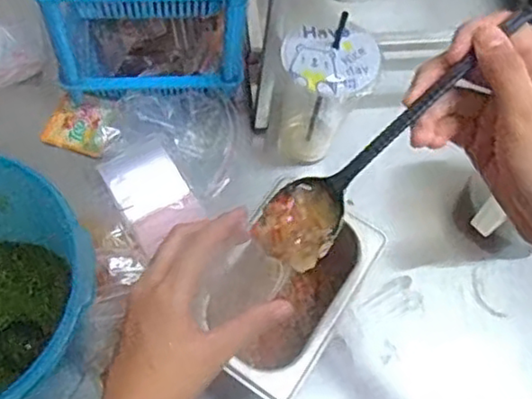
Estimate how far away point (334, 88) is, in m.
0.61
